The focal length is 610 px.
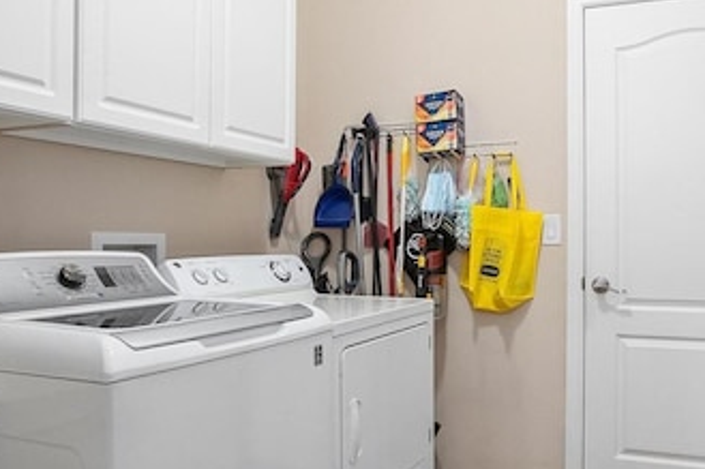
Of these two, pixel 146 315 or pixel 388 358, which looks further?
pixel 388 358

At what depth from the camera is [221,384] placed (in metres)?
1.32

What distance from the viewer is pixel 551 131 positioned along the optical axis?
8.08 ft

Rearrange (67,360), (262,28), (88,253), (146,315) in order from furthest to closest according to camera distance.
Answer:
(262,28) → (88,253) → (146,315) → (67,360)

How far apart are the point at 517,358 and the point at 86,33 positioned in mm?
1929

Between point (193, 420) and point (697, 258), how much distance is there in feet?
6.25

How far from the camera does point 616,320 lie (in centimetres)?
233

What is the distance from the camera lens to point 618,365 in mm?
2325

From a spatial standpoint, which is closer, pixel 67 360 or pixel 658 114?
pixel 67 360

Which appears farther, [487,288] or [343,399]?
[487,288]

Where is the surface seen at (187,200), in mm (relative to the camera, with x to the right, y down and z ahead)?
(-600, -128, 2422)

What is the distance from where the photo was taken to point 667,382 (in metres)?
2.24

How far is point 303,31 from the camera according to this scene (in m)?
3.08

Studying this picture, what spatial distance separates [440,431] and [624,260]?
1.11m

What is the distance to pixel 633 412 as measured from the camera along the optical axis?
2303mm

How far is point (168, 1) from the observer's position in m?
1.83

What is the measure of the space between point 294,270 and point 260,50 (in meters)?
0.85

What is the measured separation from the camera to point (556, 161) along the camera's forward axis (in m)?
2.45

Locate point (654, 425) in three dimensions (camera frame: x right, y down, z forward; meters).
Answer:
(1.21, 0.77, 2.26)

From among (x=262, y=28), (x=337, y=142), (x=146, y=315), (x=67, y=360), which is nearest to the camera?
(x=67, y=360)

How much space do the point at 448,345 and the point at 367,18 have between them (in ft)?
5.18

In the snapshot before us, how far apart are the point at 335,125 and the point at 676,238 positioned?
1.63 metres

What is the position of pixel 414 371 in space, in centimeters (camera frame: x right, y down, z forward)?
(23, 49, 216)
